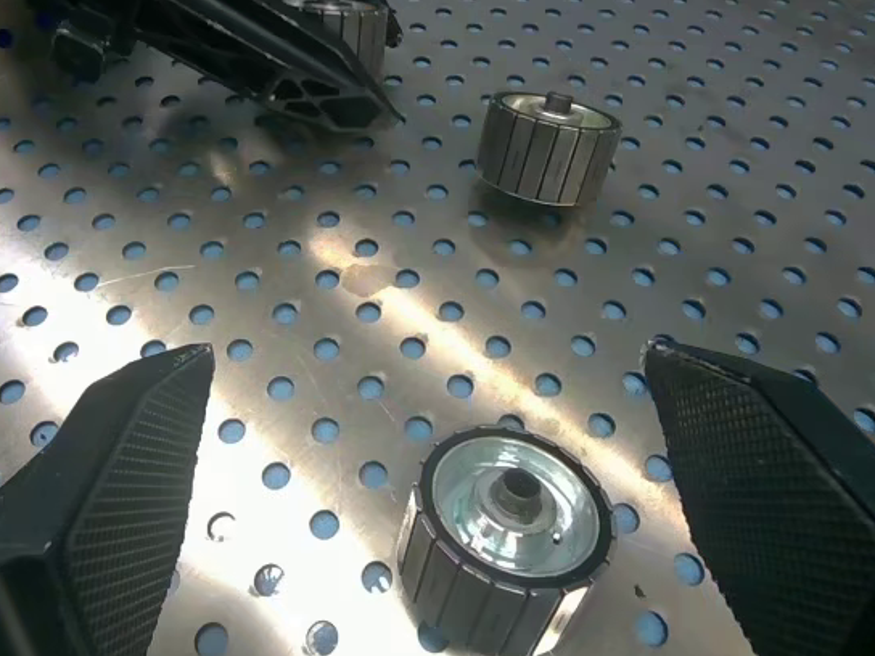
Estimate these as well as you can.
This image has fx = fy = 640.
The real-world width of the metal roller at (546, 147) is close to 3.7 cm.
